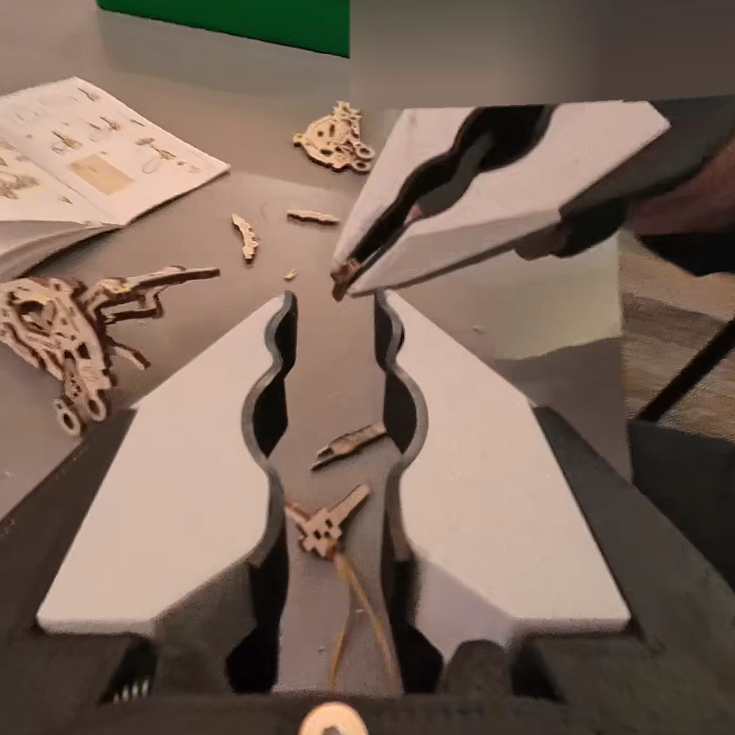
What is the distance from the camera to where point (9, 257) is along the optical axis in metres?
0.273

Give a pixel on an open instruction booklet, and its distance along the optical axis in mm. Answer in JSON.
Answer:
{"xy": [19, 166], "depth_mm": 315}

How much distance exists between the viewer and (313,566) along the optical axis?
21.8 centimetres

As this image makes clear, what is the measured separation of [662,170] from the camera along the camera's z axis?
0.160 metres

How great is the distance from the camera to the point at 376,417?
266mm

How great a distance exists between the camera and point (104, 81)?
0.414 meters

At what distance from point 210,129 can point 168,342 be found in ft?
0.673

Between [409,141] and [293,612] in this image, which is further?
[293,612]

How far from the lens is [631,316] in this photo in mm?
1413

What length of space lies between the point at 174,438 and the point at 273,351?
28 mm

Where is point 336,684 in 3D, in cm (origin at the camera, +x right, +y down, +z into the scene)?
(-1.2, 10.9, 19.5)

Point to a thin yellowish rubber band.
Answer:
(356,618)

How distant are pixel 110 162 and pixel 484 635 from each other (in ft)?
1.224

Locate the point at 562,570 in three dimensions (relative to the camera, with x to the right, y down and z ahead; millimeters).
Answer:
(23, 24, 70)

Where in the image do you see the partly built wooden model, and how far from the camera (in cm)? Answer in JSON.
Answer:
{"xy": [62, 324], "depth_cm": 22.4}

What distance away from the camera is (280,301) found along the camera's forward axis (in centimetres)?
12.5

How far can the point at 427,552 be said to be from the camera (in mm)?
71

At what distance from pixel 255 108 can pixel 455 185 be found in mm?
299

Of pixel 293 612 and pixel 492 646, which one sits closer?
pixel 492 646
